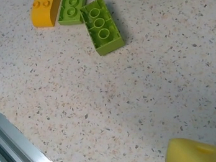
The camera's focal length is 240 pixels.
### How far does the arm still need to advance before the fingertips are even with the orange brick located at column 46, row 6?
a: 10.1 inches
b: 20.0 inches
a

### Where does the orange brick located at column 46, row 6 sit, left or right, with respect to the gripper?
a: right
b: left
b

